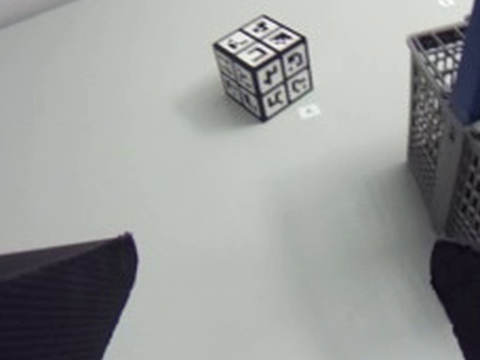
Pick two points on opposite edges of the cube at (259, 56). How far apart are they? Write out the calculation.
Real span: about 8.6 cm
Opposite edges: (241, 25), (289, 107)
Span in the image = sqrt((289 - 241)^2 + (107 - 25)^2) = 95 px
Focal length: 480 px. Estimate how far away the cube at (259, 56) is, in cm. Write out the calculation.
Depth = focal length * real span / span in the image = 480 * 8.6 / 95 = 43.5 cm
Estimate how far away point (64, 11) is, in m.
0.646
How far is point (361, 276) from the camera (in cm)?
31.1
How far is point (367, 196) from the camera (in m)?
0.356
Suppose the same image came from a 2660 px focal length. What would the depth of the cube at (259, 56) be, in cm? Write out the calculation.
Depth = focal length * real span / span in the image = 2660 * 8.6 / 95 = 240.8 cm
